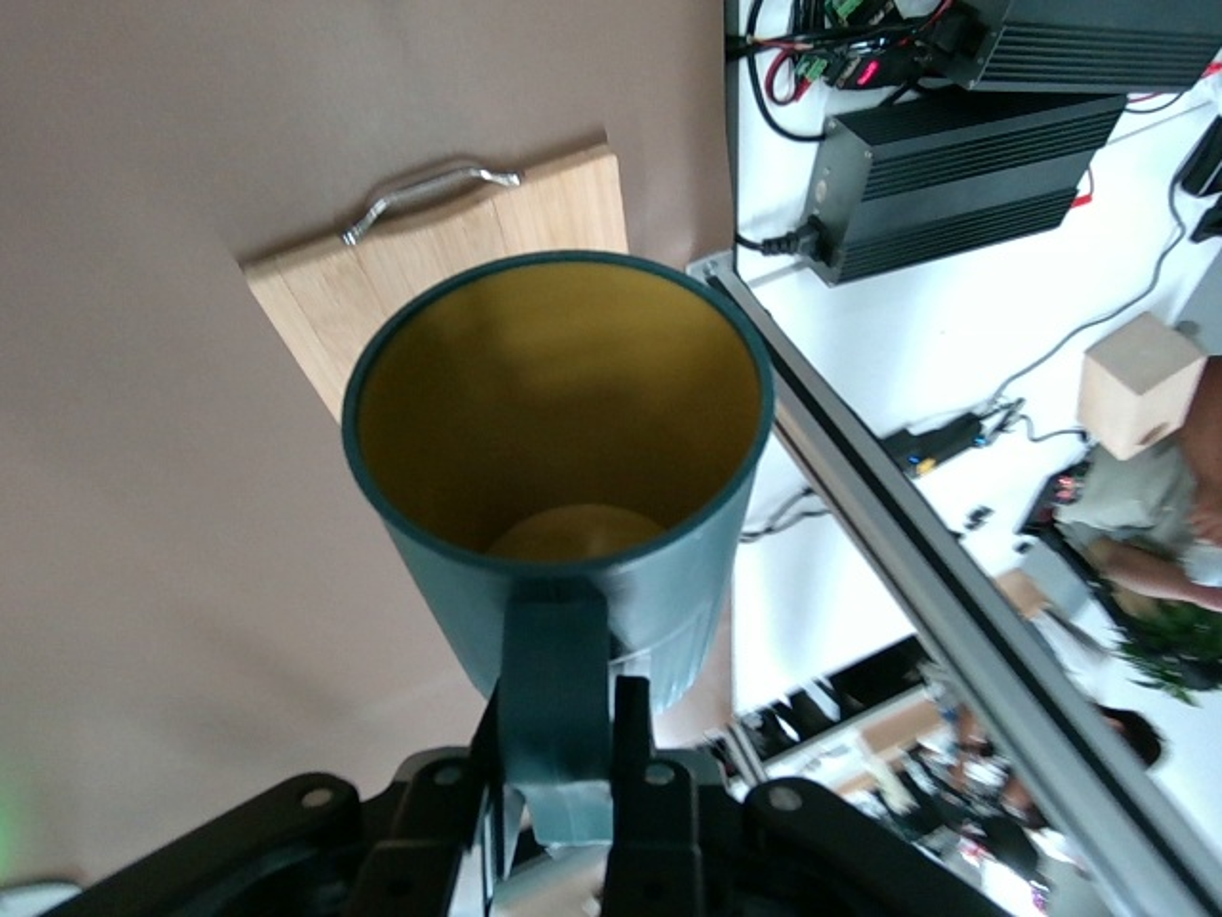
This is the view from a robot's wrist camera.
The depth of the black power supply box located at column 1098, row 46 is 52 centimetres.
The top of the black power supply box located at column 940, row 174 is 6 centimetres above the table.
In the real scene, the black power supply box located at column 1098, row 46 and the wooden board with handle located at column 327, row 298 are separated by 56 centimetres, point to point.
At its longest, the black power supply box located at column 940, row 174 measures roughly 25 centimetres.
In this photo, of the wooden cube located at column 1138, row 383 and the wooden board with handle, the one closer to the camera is the wooden board with handle.
